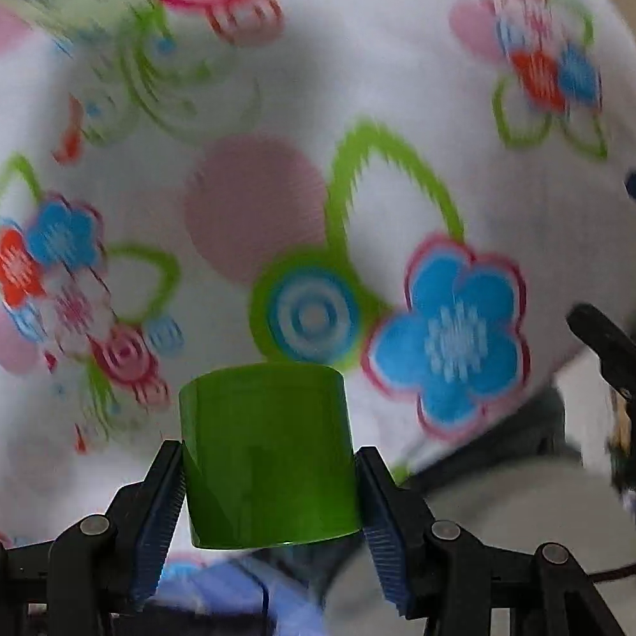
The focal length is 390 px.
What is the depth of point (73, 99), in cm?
13.1
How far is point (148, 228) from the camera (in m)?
0.150
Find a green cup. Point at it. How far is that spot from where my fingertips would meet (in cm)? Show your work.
Where the fingertips would meet: at (265, 453), depth ≈ 13.1 cm
Green cup: at (267, 430), depth ≈ 9.5 cm
Ahead = object depth - fingertip depth = 9.5 - 13.1 = -3.6 cm
Right of the fingertips ≈ 0.1 cm
Down from the fingertips ≈ -1.5 cm
Total distance = sqrt(ahead^2 + right^2 + down^2) = sqrt((-3.6)^2 + 0.1^2 + (-1.5)^2) = 3.9 cm
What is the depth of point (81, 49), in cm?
12.3
